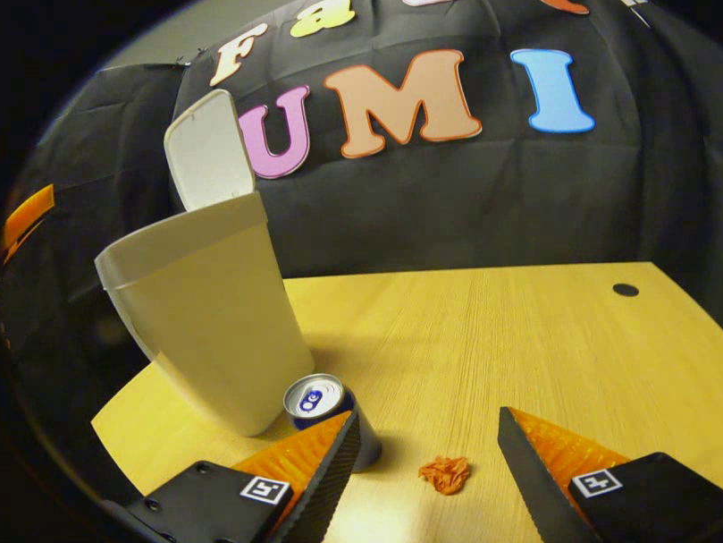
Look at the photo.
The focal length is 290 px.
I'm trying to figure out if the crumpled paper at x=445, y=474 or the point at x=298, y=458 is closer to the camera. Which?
point at x=298, y=458

